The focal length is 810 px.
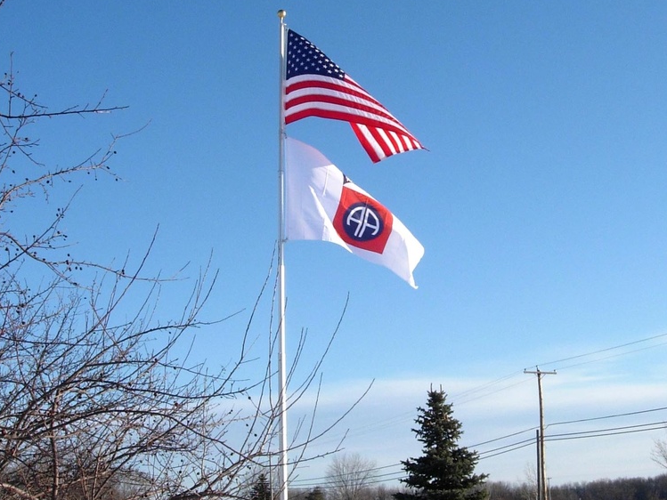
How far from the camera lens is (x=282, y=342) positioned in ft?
24.9

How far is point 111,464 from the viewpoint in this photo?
13.2 feet

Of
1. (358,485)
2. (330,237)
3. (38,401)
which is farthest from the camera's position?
(358,485)

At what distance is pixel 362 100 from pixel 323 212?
1783 mm

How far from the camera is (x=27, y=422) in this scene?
12.4 ft

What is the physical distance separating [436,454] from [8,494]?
1468 centimetres

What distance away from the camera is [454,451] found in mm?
18256

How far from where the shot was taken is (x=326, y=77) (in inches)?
424

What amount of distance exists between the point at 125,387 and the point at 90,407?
0.71ft

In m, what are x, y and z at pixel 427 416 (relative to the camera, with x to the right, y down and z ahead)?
(2.15, 3.79, 18.37)

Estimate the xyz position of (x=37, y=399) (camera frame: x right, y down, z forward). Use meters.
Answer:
(-1.36, 0.69, 3.75)

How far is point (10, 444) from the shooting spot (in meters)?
3.89

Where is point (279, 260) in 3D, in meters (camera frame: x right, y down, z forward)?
(-0.63, 0.12, 9.32)

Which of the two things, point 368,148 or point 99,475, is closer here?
point 99,475

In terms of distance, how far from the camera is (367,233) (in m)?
10.3

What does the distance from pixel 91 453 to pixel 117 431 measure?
0.66 ft

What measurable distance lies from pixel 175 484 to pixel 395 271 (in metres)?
6.61

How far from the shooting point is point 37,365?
3.96m

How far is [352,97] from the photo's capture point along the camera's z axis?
10.7m

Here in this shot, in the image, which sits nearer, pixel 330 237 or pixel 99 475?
pixel 99 475

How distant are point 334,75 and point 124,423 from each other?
7.61m

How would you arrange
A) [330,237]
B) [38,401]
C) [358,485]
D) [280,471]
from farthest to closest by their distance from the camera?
[358,485] > [330,237] > [280,471] > [38,401]
